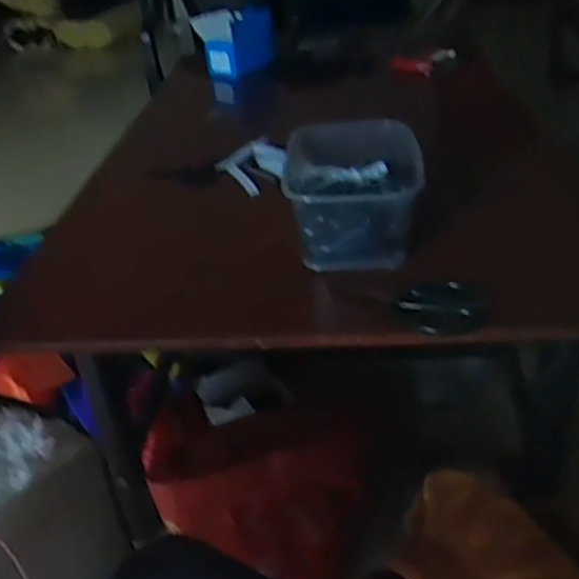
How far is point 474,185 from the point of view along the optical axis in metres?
1.445

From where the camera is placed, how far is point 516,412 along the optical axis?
1.108 meters

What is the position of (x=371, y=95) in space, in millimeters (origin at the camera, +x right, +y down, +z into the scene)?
(184, -440, 1581)

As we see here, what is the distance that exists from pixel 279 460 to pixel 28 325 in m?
0.380

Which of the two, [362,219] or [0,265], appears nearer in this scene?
[362,219]

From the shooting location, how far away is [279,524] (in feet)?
2.907

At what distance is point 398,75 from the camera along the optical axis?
1.517 metres

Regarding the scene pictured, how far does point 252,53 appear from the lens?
5.022 feet

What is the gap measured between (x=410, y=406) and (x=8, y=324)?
659 millimetres

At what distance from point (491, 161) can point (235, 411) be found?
2.307 ft

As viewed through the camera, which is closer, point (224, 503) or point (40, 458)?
point (40, 458)

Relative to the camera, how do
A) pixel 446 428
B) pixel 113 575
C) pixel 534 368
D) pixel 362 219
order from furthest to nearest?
pixel 446 428 → pixel 534 368 → pixel 362 219 → pixel 113 575

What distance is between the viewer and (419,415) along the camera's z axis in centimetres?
119.1

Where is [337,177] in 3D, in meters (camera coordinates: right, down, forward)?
(0.053, -0.126, 0.784)

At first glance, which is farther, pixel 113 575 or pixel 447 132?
pixel 447 132

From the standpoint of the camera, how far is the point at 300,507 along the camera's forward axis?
903 mm

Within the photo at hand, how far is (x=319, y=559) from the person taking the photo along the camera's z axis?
2.900 ft

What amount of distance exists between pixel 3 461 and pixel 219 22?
135.6cm

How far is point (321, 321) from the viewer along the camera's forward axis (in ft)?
2.613

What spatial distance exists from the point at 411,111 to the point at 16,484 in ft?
4.133

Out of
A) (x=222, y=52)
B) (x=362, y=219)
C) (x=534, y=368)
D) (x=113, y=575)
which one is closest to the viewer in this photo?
(x=113, y=575)

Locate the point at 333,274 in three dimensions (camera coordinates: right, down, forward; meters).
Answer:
(0.047, -0.017, 0.760)

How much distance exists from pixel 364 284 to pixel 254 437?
30.9 cm
